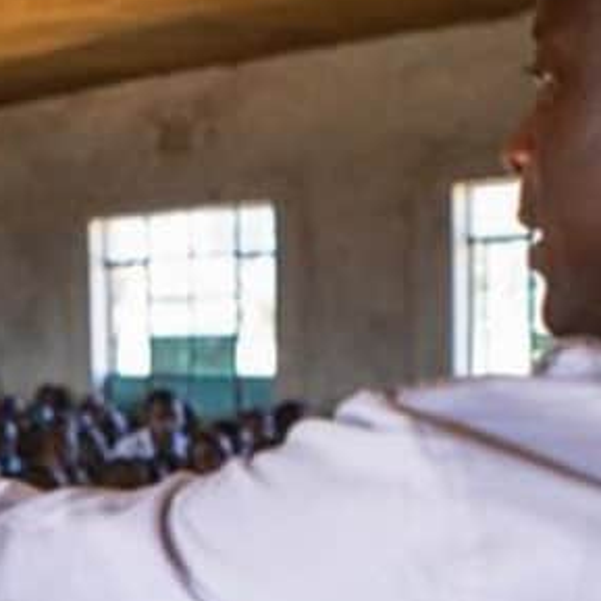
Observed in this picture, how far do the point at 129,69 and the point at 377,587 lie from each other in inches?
354

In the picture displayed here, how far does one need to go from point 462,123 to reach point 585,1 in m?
7.48

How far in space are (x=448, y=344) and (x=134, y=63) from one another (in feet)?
8.41

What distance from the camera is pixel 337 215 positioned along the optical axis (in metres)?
8.87

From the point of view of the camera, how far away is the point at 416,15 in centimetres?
795

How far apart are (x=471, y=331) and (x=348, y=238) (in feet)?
3.11

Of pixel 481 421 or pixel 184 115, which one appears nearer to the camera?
pixel 481 421

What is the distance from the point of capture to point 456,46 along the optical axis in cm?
827

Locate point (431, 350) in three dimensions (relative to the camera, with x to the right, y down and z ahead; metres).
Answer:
(0.69, 0.27, 8.35)

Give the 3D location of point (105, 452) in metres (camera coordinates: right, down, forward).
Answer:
(-0.87, 0.68, 6.90)

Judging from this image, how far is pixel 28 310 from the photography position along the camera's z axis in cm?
1072

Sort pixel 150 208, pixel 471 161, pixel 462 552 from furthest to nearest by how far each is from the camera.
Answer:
1. pixel 150 208
2. pixel 471 161
3. pixel 462 552

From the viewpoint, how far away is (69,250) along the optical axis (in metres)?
10.4

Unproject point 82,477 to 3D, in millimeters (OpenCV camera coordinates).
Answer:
(-800, 646, 5643)

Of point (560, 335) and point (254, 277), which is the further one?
point (254, 277)

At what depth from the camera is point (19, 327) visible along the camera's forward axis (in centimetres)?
1075

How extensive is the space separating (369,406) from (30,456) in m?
5.50

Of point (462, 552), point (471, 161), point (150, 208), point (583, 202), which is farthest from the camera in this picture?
point (150, 208)

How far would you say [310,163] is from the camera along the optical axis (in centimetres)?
898

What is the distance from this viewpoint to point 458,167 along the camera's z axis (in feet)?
27.2

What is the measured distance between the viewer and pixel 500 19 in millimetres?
8085

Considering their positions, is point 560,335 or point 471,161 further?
point 471,161

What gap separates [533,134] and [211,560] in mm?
327
